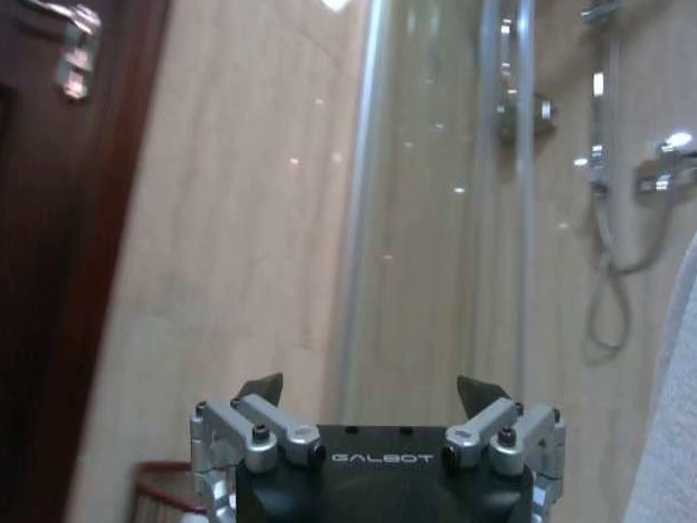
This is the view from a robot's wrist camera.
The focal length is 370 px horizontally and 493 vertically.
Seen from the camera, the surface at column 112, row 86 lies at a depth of 65.7 centimetres.
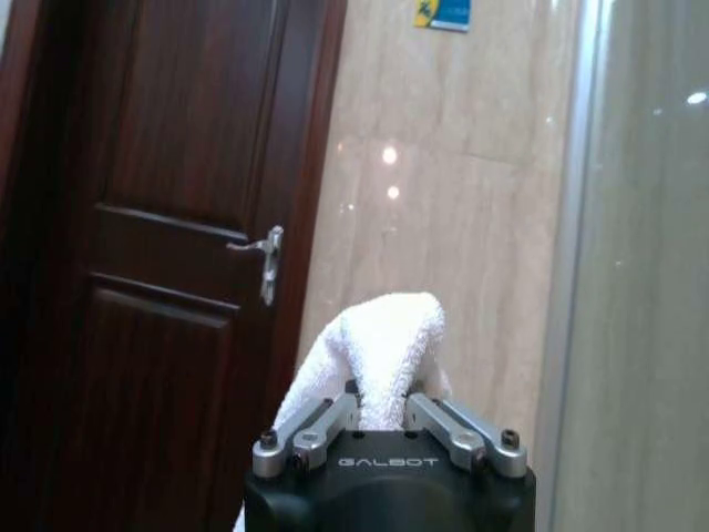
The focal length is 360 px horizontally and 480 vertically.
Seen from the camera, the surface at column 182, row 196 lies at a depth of 94.7 centimetres.
